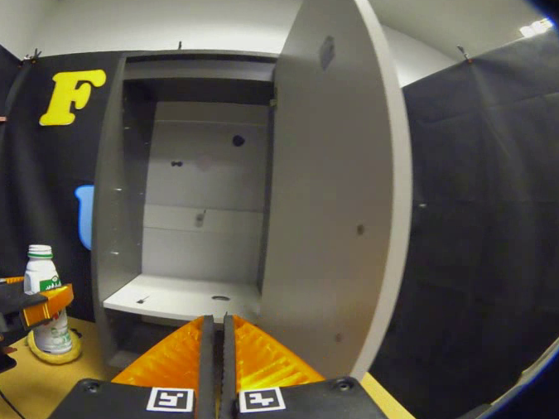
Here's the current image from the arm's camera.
Between point (161,217) and point (232,41), which is further from where the shot was taken? -> point (232,41)
Am I right that point (115,286) is closer to the camera than point (132,337), or not? True or false? -> True
How much distance separates the camera from point (26,191), in cm? Digits only. -> 67.6
Guess how far point (166,165) is from the lens. Give it in cm. Digits only. -> 71.4
what depth is point (101,293) at
Give it in cm. Digits only. -> 40.9
Please determine how far apart point (26,191) and point (232,41) are. Give it in cm. Digits only. -> 125.7
